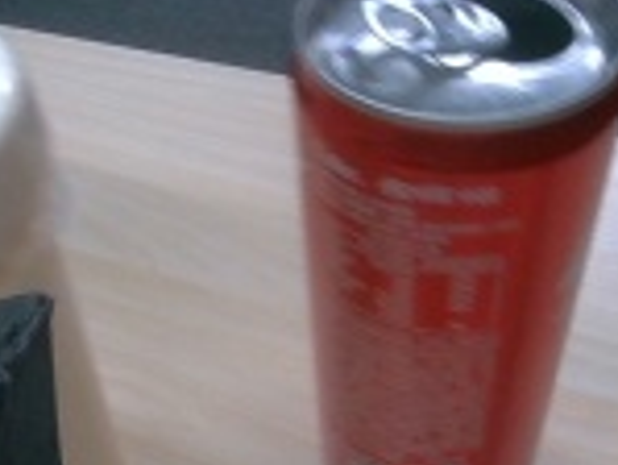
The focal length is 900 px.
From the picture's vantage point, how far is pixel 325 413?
0.21 metres

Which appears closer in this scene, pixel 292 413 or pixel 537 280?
pixel 537 280

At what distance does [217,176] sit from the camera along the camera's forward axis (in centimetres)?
34.9

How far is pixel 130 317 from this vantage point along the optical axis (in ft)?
0.99

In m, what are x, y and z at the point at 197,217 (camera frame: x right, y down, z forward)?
(-0.042, -0.005, 0.334)

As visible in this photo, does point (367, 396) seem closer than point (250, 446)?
Yes

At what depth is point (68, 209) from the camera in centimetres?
34.1

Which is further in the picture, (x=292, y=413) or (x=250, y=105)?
(x=250, y=105)

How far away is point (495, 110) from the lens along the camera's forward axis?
138mm

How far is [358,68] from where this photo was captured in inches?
5.70

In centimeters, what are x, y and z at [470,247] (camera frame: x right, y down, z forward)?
(2.6, 0.3, 14.9)

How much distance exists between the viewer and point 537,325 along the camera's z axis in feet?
0.56

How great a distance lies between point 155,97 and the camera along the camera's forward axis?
1.269 feet

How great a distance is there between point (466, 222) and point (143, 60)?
290mm

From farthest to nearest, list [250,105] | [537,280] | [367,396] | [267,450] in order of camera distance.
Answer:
[250,105] > [267,450] > [367,396] > [537,280]

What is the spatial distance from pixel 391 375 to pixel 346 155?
2.05 inches

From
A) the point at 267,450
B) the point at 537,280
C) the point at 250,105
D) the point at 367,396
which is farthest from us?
the point at 250,105

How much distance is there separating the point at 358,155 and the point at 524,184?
0.03 metres

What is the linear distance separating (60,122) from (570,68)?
10.93 inches

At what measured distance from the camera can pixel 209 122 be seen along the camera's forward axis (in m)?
0.37

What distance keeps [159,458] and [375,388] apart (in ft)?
0.34

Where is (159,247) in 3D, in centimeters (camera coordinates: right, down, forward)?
(-5.4, 0.5, 32.3)

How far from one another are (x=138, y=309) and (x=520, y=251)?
0.590ft
